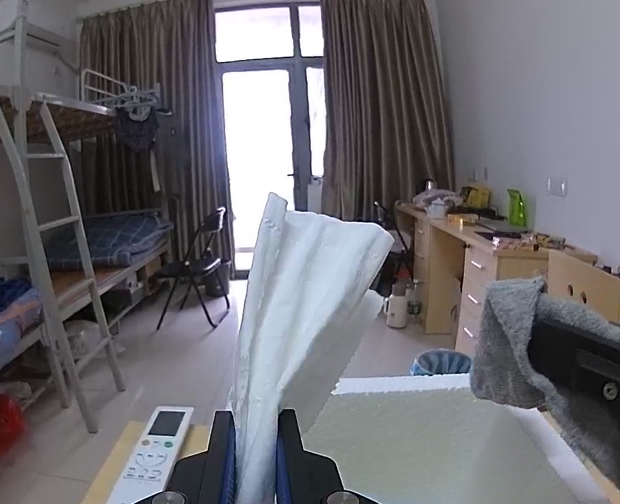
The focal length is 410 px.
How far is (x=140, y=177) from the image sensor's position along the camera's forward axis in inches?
131.89

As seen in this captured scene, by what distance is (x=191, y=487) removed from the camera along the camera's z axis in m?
0.076

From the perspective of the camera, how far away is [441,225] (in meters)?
2.245

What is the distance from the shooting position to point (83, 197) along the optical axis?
341.5 cm

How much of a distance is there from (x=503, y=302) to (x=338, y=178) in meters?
3.391

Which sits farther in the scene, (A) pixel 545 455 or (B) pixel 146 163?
(B) pixel 146 163

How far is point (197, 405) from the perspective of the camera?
171.4cm

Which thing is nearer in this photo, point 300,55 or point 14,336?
point 14,336

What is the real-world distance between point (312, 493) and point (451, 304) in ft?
8.352

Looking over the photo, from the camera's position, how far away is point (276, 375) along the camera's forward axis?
0.350 ft

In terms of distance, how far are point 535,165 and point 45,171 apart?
138.03 inches

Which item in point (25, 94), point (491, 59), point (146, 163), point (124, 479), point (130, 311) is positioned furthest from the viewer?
point (146, 163)

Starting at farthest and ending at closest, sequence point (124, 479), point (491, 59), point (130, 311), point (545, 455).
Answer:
point (130, 311) > point (491, 59) > point (124, 479) > point (545, 455)

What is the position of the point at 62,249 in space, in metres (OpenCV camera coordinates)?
(-1.762, -0.074, 2.571)

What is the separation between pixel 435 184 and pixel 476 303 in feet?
5.758

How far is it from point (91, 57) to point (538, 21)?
3639 millimetres

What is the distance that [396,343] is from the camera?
2.386 metres

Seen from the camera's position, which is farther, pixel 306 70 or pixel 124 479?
pixel 306 70

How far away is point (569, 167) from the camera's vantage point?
1.723 m

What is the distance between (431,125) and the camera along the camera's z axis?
336.1cm

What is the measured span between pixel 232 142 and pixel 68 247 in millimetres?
1698

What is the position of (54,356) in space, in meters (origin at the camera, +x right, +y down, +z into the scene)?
(-1.150, 0.443, 1.549)

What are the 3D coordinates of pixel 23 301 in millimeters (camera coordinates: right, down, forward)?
(-1143, 164, 1352)
